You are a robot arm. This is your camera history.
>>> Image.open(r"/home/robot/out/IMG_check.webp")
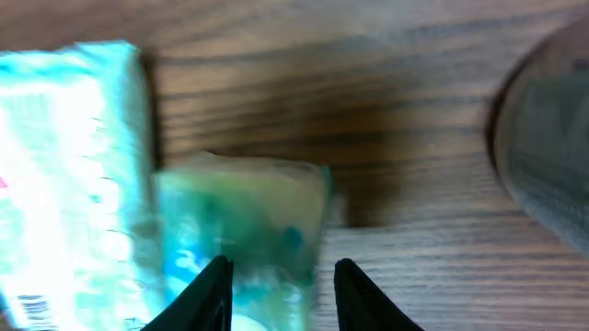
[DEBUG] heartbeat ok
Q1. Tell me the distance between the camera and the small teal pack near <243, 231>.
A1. It's about 0.092 meters away.

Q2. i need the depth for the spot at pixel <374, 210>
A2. Estimated at 0.109 meters.

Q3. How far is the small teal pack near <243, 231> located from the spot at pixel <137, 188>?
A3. Roughly 0.042 meters in a straight line.

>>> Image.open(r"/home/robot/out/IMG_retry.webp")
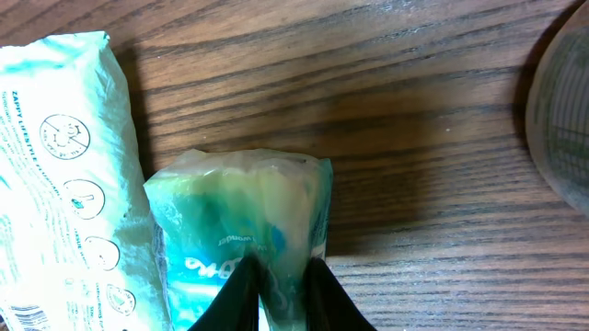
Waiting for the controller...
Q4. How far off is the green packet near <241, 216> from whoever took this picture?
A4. 0.085 meters, roughly.

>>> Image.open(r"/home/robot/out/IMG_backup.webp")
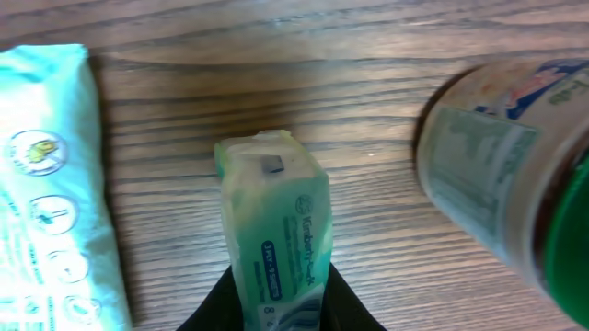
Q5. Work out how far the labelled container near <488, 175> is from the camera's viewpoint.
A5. Looks like 0.081 meters.

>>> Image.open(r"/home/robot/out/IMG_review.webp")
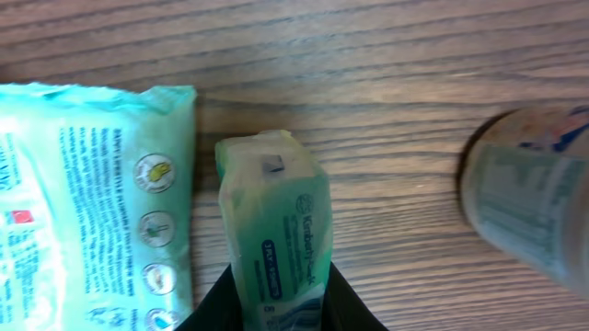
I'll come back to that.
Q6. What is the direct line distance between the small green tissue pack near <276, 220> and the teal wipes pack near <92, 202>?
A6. About 0.067 meters, straight-line.

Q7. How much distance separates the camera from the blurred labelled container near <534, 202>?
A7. The depth is 0.096 meters.

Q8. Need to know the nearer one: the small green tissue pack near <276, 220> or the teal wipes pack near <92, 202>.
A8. The small green tissue pack.

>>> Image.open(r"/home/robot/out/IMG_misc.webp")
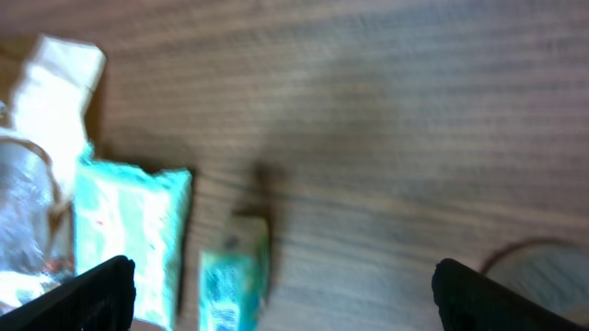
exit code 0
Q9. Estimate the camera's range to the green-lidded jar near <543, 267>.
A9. Approximately 0.139 meters.

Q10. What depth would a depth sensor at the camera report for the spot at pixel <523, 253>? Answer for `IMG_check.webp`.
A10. Looks like 0.103 meters.

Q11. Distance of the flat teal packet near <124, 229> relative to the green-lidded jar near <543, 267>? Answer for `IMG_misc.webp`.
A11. roughly 0.230 meters

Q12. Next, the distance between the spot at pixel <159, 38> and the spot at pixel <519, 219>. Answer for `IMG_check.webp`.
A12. I'd say 0.142 meters.

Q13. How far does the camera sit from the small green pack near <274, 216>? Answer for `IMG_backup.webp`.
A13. Approximately 0.065 meters.

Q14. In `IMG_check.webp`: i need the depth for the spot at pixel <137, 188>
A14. About 0.103 meters from the camera.

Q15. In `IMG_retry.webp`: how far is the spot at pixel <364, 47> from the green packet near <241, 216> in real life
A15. Estimated: 0.060 meters.

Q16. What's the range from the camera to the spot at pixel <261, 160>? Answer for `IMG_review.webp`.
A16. About 0.079 meters.

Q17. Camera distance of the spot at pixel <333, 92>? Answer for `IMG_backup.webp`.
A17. 0.112 meters from the camera.

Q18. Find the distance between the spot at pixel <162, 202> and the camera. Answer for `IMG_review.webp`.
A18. 0.098 meters from the camera.

